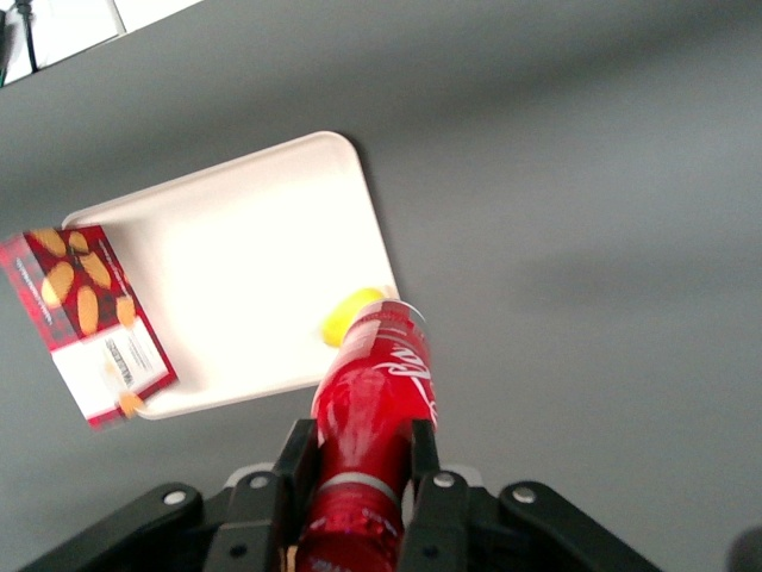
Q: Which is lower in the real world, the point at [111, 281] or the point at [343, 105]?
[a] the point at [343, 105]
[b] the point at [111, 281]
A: [a] the point at [343, 105]
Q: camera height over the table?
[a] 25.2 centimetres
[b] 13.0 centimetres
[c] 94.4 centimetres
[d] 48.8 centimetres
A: [d] 48.8 centimetres
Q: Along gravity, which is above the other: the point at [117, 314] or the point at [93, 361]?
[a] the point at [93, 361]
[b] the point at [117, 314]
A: [a] the point at [93, 361]
